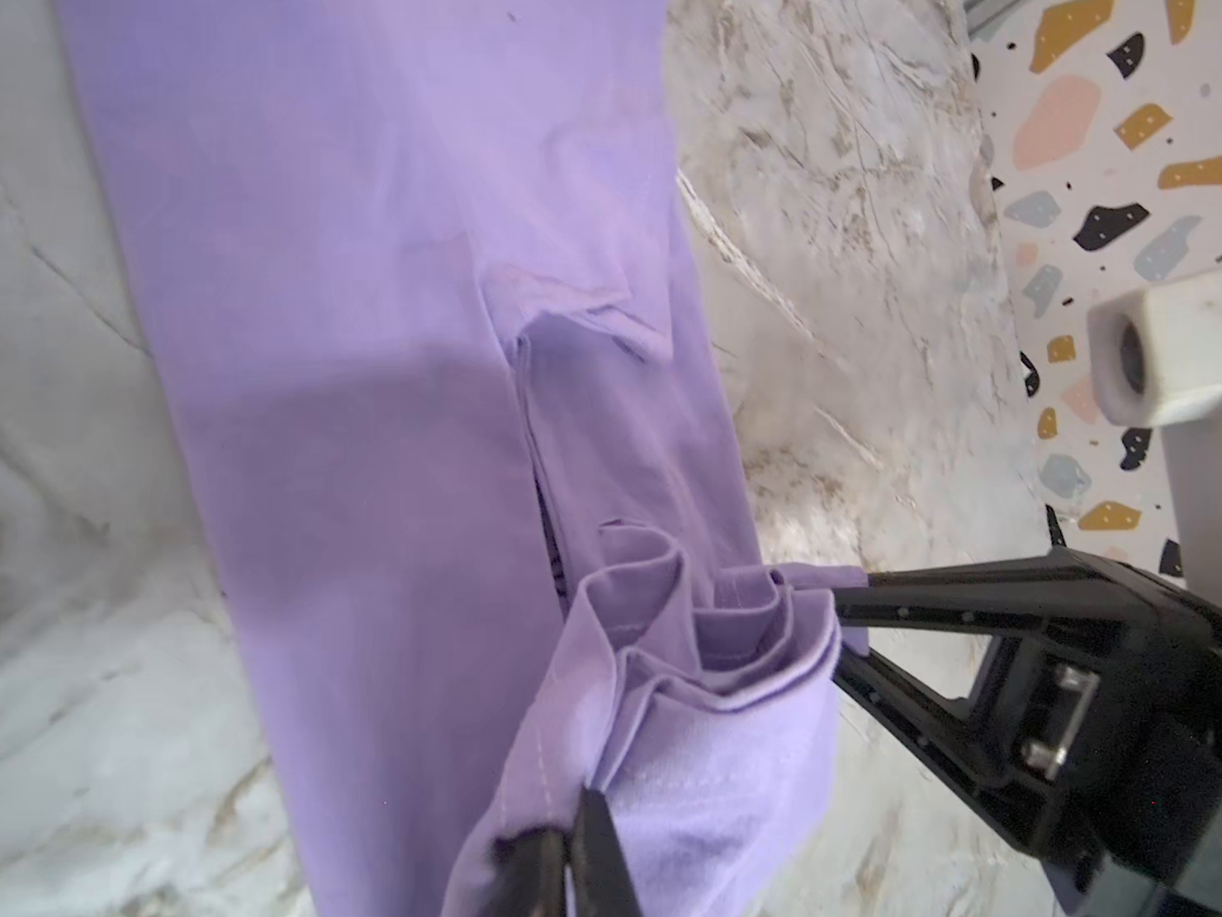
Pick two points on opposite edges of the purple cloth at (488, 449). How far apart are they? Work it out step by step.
Real span ≈ 19.4 cm
Edges: (207, 533), (717, 381)
Span in the image = √((717 − 207)² + (533 − 381)²) = 532 px
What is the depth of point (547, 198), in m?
0.195
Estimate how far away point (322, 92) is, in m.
0.162
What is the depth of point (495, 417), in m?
0.174
